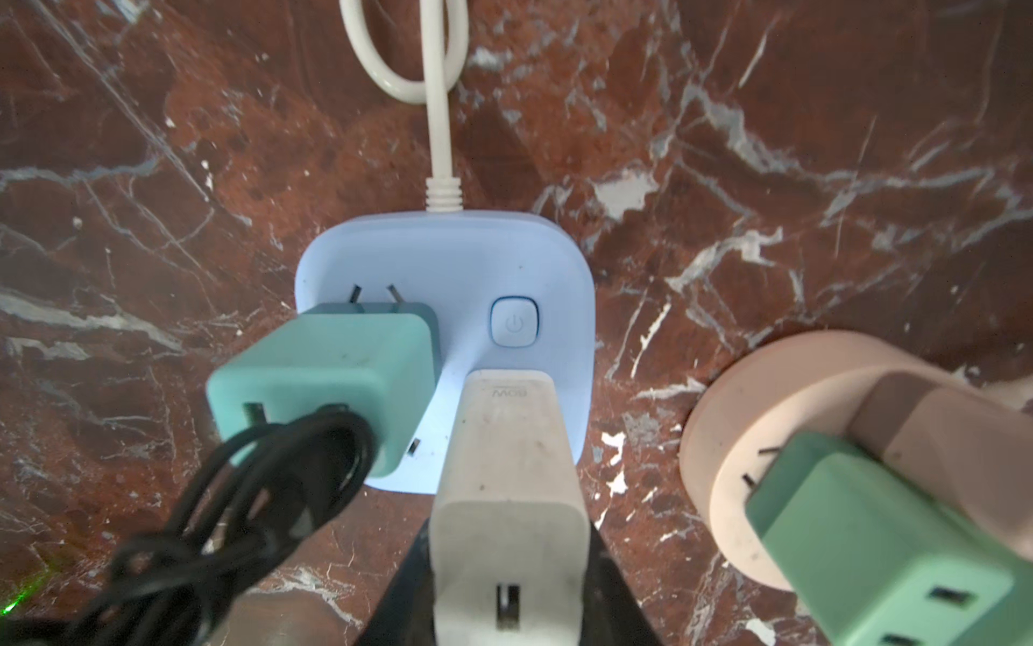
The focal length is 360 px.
Query: If a robot mixed up left and right and fetched what it thought was the right one of the pink round socket seen at x=743, y=402 and the teal charger seen at x=330, y=380 in this image, which would it bring, the teal charger seen at x=330, y=380 or the pink round socket seen at x=743, y=402? Return JSON.
Result: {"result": "the teal charger"}
Query: If x increases rightward in the image, is the image x of the power button seen at x=514, y=323 minus the image x of the pink round socket seen at x=743, y=402 negative or positive? Return JSON.
Result: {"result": "negative"}
Query: Which way could the power button seen at x=514, y=323 slide in the image and risk hitting the teal charger seen at x=330, y=380, right or left? Return JSON.
Result: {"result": "left"}
